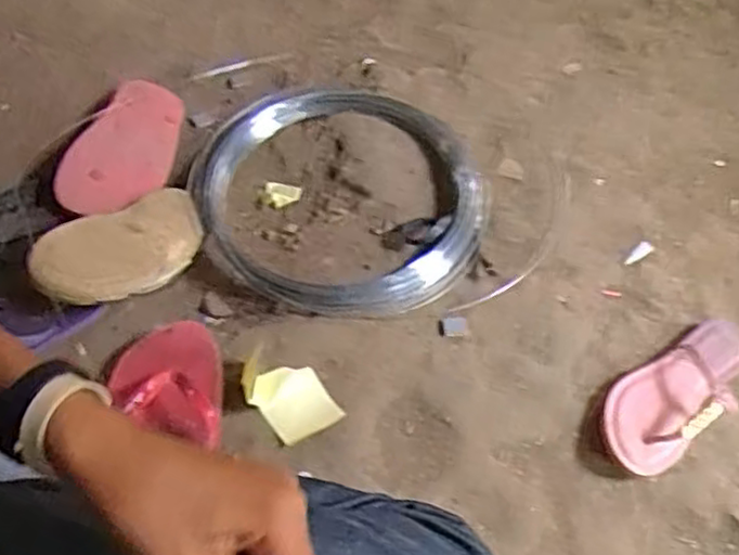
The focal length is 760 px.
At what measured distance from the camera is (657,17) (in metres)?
1.156

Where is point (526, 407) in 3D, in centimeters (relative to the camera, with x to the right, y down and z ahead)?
(16.1, 13.3, 77.6)

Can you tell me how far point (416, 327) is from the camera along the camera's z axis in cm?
82.7

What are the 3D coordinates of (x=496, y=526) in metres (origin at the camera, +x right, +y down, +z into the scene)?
(0.120, 0.235, 0.714)

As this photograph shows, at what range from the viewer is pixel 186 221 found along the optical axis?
888mm

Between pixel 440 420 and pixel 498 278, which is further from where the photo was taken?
pixel 498 278

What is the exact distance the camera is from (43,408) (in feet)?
1.135

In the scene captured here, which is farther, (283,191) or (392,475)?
(283,191)

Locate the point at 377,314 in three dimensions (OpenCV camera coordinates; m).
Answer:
(0.009, 0.041, 0.833)

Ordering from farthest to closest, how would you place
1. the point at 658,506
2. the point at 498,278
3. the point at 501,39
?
the point at 501,39, the point at 498,278, the point at 658,506

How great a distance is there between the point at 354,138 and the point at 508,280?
28.0cm

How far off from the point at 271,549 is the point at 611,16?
1023mm

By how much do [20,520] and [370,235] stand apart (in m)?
0.535

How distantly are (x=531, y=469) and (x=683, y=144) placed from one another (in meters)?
0.523

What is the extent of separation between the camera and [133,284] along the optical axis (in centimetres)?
78.9

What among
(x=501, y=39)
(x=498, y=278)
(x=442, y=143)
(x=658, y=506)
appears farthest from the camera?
(x=501, y=39)

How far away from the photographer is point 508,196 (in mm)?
953

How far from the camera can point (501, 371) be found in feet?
2.632

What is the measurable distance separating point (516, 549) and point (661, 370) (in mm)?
243

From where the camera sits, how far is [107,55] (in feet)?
3.571

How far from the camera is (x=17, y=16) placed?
43.14 inches

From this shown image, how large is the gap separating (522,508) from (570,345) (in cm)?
19.2
